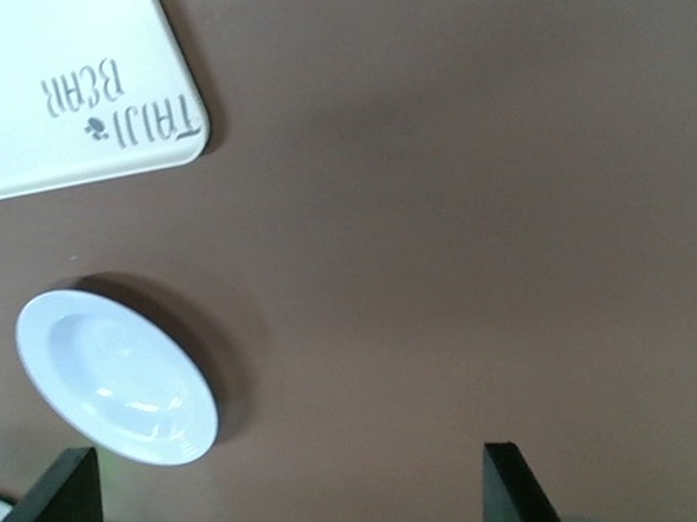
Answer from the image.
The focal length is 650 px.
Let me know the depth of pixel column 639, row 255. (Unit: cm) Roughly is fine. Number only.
41
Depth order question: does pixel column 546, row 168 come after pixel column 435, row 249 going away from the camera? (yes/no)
no
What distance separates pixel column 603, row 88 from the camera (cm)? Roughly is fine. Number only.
36
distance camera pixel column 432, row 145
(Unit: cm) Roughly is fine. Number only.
41
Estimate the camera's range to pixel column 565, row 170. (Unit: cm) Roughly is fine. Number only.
39
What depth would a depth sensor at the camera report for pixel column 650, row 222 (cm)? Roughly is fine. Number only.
39
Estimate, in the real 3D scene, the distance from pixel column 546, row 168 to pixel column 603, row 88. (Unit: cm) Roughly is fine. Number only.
6
